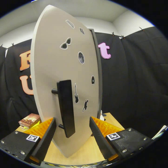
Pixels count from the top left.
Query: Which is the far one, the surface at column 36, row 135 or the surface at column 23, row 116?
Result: Looks like the surface at column 23, row 116.
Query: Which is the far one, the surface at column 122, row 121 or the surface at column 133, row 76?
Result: Looks like the surface at column 122, row 121.
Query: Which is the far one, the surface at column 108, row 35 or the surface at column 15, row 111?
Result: Looks like the surface at column 108, row 35.
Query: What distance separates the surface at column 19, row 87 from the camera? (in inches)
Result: 28.3 inches.
